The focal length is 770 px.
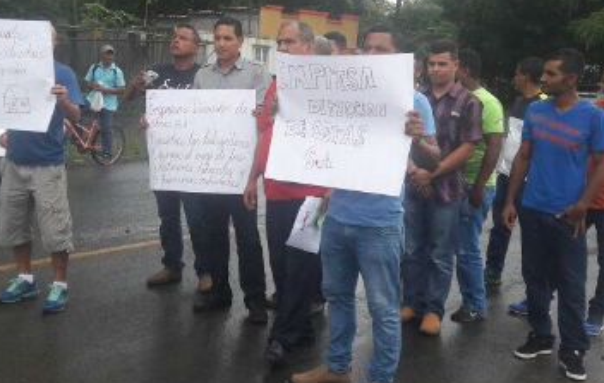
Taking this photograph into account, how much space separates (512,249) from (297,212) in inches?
148

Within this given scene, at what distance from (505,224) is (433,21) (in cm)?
3088

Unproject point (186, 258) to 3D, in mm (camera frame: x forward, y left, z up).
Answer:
(6497, 985, -566)

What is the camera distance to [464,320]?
5.30 meters

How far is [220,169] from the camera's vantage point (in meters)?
4.68

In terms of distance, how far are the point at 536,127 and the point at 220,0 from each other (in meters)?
38.2

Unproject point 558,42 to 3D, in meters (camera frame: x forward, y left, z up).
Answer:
(30.68, -10.16, 5.94)

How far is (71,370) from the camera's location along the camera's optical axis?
4088 millimetres

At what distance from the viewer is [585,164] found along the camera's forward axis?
4.35 m

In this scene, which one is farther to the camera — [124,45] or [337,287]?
[124,45]

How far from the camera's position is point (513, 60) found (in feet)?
108

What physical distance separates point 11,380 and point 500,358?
2.79 meters

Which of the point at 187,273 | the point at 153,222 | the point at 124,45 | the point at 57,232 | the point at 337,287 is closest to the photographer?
the point at 337,287

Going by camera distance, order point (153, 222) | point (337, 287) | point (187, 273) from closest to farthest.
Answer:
point (337, 287)
point (187, 273)
point (153, 222)

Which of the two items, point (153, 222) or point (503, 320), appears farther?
point (153, 222)

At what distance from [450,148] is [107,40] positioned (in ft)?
53.5

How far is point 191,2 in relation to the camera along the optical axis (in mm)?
41447

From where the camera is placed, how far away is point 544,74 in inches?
172

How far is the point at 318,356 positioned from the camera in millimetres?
4524

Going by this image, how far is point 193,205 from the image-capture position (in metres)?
5.11

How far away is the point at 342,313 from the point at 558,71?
5.91ft

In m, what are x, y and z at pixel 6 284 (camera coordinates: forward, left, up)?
(5.42, 2.11, -0.66)

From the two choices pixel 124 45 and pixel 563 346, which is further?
pixel 124 45
